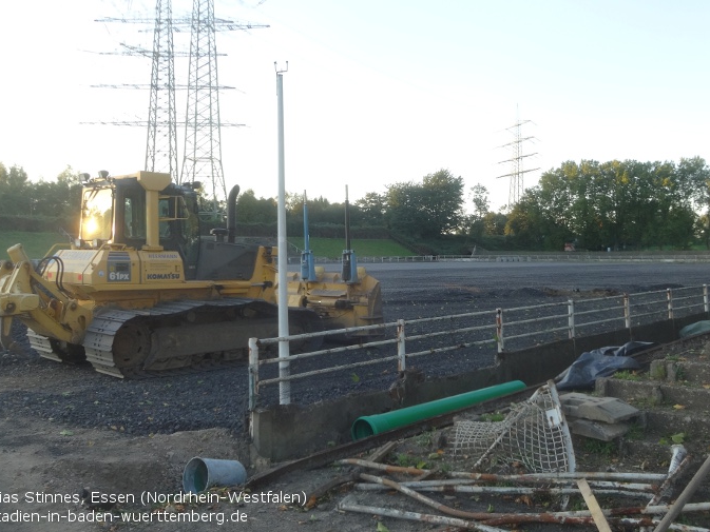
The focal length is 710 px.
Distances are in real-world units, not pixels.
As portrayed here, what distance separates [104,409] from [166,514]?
3.88 m

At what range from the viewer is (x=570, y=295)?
93.7 feet

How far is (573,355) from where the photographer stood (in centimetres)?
1176

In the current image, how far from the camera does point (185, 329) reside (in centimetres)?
1164

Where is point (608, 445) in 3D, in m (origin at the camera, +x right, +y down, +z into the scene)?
(2.16, 1.53, 6.01)

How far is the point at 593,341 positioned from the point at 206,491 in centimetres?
843

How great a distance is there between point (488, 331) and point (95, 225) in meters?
9.18

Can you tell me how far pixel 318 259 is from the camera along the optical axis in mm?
49927

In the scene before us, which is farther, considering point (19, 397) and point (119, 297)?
point (119, 297)

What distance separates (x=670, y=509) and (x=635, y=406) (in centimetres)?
264

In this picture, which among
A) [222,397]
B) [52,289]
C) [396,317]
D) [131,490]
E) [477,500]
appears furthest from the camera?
[396,317]

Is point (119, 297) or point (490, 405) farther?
point (119, 297)

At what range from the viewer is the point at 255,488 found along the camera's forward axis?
5949 millimetres

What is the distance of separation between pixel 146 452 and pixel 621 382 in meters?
4.91

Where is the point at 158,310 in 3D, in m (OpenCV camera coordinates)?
(-3.14, 0.71, 11.39)

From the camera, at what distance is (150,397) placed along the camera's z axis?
31.7ft

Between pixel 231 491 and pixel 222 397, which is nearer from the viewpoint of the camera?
pixel 231 491

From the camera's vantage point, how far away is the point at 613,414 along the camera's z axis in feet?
19.8

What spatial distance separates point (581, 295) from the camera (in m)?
28.1

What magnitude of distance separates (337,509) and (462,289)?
25733mm

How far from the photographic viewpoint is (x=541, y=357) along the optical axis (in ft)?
36.6

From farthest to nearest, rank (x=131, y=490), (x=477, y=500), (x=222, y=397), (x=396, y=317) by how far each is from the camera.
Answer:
(x=396, y=317), (x=222, y=397), (x=131, y=490), (x=477, y=500)

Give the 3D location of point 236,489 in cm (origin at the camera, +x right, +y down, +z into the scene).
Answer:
(-99, 188, 598)
